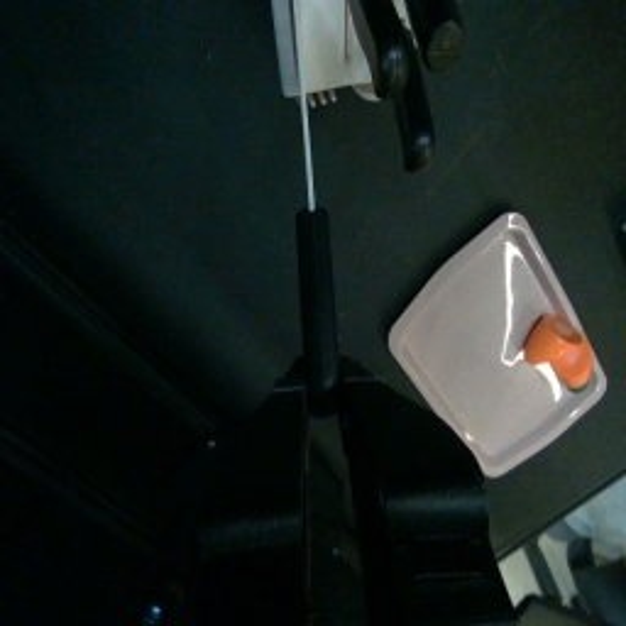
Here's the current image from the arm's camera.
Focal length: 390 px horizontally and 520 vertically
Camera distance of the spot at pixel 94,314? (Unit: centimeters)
35.0 centimeters

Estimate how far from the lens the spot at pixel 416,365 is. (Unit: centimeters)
37.6 centimeters

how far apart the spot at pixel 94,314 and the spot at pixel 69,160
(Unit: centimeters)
10.4 centimeters

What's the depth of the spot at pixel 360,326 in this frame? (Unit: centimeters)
36.7 centimeters

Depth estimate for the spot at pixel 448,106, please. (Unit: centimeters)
29.4 centimeters

